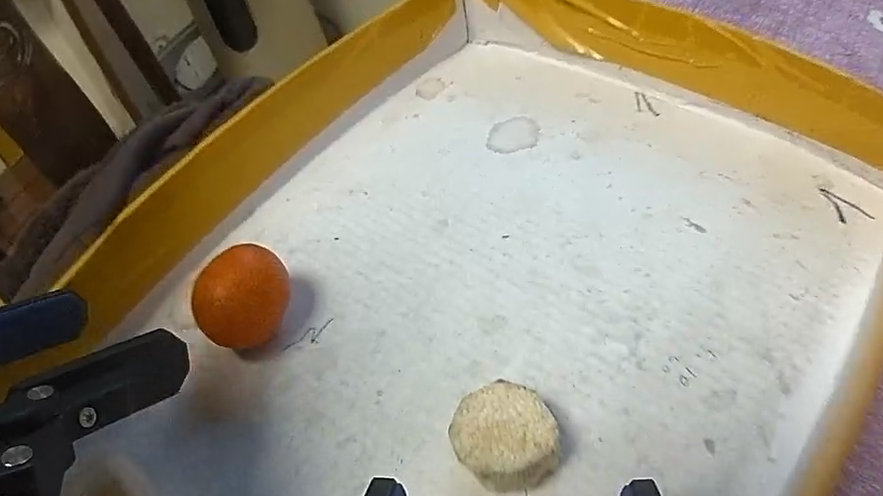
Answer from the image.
Operator: For a 0.5 inches opening, is the round slice narrow enough? (Y/N)
Robot: N
